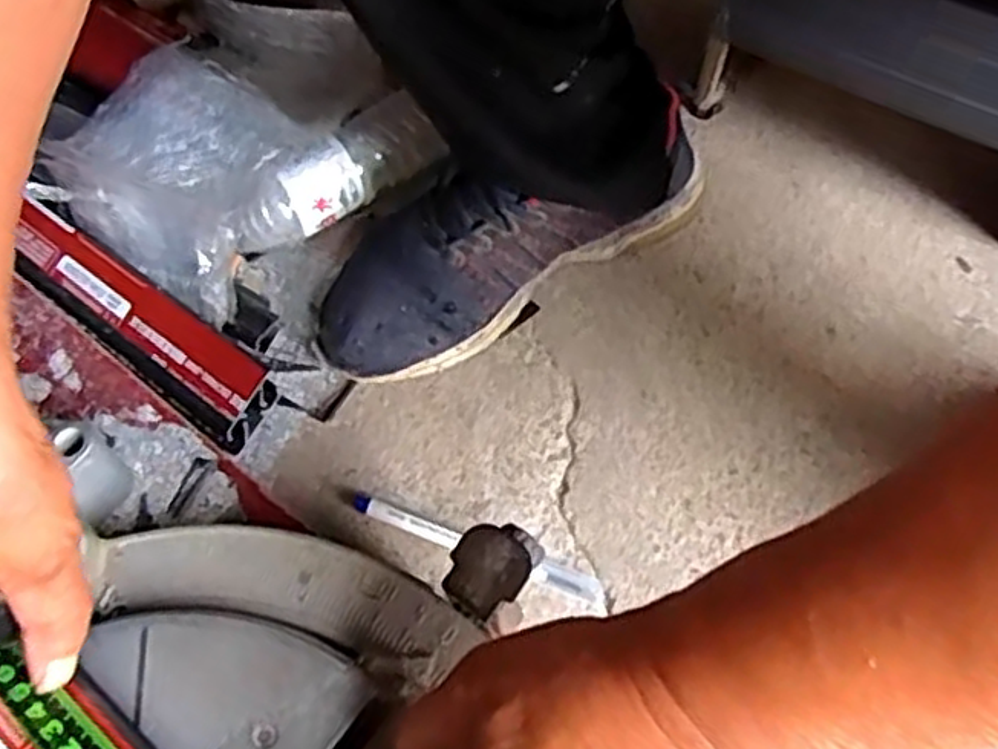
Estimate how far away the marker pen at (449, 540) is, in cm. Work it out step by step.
Edges: (343, 493), (607, 602)
True size parallel to the image plane ≈ 16.0 cm
Size in the image = √((607 - 343)² + (602 - 493)²) = 286 px
Focal length ≈ 930 px
Depth = focal length · true size / size in the image = 930 · 16.0 / 286 = 52.0 cm
